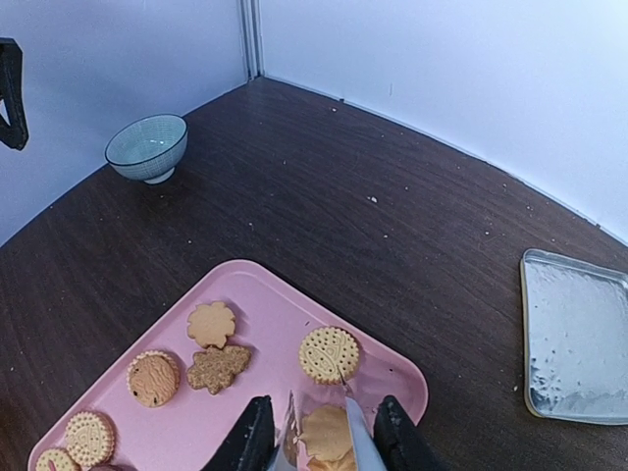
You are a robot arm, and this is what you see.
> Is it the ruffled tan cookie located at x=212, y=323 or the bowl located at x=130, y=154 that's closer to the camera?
The ruffled tan cookie is closest.
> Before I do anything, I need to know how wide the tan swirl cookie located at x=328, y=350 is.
The tan swirl cookie located at x=328, y=350: about 4.6 cm.
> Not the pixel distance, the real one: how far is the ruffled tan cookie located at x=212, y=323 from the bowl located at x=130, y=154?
My estimate is 27.4 cm.
